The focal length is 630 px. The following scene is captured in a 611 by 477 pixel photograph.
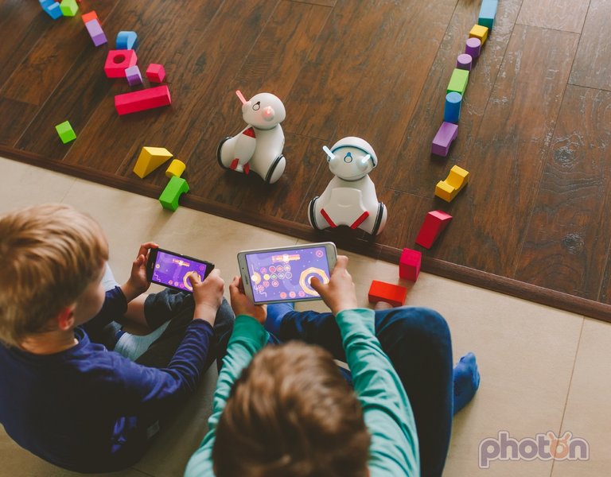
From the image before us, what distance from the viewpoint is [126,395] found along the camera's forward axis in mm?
1021

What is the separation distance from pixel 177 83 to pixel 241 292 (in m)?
0.88

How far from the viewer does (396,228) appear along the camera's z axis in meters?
1.53

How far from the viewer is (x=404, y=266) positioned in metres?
1.42

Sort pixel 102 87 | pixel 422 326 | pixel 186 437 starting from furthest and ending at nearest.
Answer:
pixel 102 87
pixel 186 437
pixel 422 326

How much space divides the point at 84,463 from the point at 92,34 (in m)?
1.34

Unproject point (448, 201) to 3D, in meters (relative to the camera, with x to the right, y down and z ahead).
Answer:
(0.35, -0.09, 1.54)

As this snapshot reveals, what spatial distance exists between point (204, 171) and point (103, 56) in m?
0.57

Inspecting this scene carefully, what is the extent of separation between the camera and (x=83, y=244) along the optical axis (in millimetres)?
910

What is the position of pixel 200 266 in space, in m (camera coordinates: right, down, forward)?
(-0.21, 0.06, 1.29)

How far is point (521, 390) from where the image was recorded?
1.30 m

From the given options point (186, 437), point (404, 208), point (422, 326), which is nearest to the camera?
point (422, 326)

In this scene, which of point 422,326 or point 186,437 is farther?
point 186,437

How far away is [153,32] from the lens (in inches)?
77.2

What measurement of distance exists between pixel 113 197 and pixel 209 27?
0.63m

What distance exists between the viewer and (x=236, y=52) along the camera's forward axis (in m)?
1.88

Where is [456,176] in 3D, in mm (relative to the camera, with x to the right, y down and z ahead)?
(363, -148, 1522)

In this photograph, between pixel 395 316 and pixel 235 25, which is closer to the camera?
pixel 395 316

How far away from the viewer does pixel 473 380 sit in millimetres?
1261

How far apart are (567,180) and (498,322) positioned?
0.42 m

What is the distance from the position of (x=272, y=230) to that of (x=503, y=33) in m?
0.87

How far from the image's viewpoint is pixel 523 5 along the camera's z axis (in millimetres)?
1806

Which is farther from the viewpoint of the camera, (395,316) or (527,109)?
(527,109)
